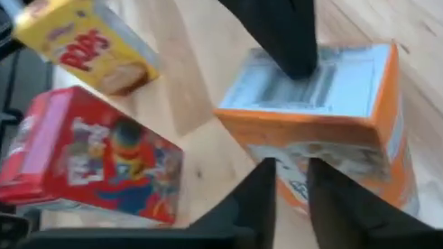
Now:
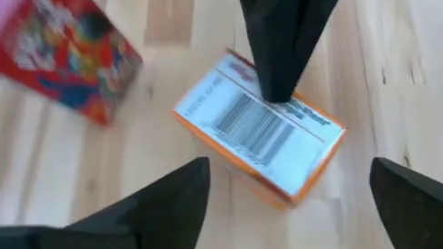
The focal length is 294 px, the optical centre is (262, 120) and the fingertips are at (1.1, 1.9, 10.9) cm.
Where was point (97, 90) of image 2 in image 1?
[151, 189]
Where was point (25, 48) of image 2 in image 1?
[74, 168]
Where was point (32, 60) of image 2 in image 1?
[84, 177]
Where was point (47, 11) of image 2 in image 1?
[85, 132]
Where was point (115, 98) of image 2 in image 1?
[172, 194]
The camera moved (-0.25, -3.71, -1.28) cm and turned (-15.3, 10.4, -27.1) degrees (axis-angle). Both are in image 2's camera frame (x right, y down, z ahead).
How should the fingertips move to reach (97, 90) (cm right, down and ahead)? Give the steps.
Same point in image 1: (151, 189)
Lens distortion: small
Corrected for the turn = (151, 189) rotated by (15.3, -10.4, 27.1) degrees = (84, 38)
Shift in y = 38 - 90 = -52 px
Pixels from centre = 38 - 120 = -82 px
Depth = (focal length × move down - pixels from centre × move ahead) / shift = (294 × (-3.71) - (-82) × (-1.28)) / (-52) = (-1090.74 - 104.96) / (-52) = -1195.7 / (-52) = 23.0 cm
Right of the camera = (x - centre x) × depth / focal length = (97 - 262) × 23.0 / 294 = -12.9 cm
Down from the camera = (y - centre y) × depth / focal length = (90 - 120) × 23.0 / 294 = -2.3 cm
Offset = (right, down, depth) - fingertips = (-12.9, -2.3, 23.0) - (1.1, 1.9, 10.9) = (-14.0, -4.2, 12.1) cm
Would the fingertips close on that exact spot? no
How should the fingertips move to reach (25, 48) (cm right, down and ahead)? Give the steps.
Same point in image 1: (74, 168)
Lens distortion: small
Corrected for the turn = (74, 168) rotated by (15.3, -10.4, 27.1) degrees = (-1, -30)
Shift in y = -30 - 48 = -78 px
Pixels from centre = -30 - 120 = -150 px
Depth = (focal length × move down - pixels from centre × move ahead) / shift = (294 × (-3.71) - (-150) × (-1.28)) / (-78) = (-1090.74 - 192) / (-78) = -1282.74 / (-78) = 16.4 cm
Right of the camera ≈ -13.4 cm
Down from the camera ≈ -4.1 cm
Offset = (right, down, depth) - fingertips = (-13.4, -4.1, 16.4) - (1.1, 1.9, 10.9) = (-14.5, -6.0, 5.5) cm
Would the fingertips close on that exact spot? no
